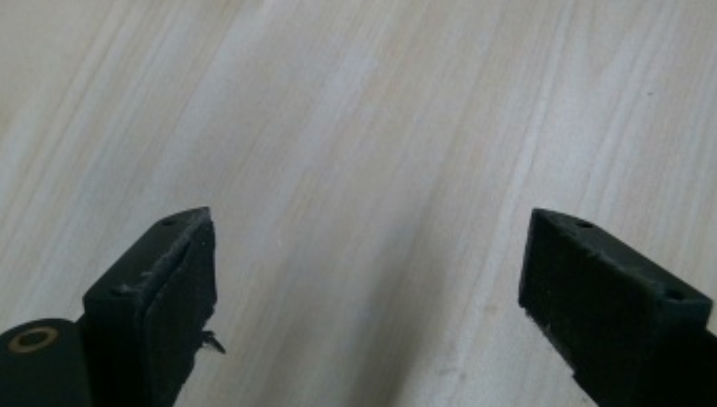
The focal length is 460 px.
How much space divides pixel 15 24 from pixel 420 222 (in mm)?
147

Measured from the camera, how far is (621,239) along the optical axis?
0.151 meters

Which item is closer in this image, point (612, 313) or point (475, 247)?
point (612, 313)

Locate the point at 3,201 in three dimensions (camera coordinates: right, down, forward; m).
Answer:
(-0.109, -0.001, 0.132)

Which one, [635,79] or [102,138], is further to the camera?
[635,79]

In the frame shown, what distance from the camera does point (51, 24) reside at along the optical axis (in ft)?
0.473

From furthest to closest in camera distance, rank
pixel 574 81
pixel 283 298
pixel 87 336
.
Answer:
pixel 574 81 → pixel 283 298 → pixel 87 336

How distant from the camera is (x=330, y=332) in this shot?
0.447ft

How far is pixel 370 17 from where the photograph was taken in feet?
0.514

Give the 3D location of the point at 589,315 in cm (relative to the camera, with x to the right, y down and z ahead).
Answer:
(4.0, 1.9, 8.1)

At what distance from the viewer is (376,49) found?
0.507 feet

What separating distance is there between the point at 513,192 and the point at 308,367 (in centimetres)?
8.4

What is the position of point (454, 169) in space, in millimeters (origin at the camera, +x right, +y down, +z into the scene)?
(31, -11, 150)

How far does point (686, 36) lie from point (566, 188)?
74mm

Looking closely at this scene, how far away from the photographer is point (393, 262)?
142mm

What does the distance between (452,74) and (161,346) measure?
4.92 inches

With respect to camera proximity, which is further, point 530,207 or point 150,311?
point 530,207

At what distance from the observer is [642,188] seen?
0.156 meters

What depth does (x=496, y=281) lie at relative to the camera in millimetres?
145

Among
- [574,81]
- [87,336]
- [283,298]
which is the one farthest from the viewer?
[574,81]

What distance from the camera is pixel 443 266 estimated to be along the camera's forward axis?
0.144m

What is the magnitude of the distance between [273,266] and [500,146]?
0.273 ft
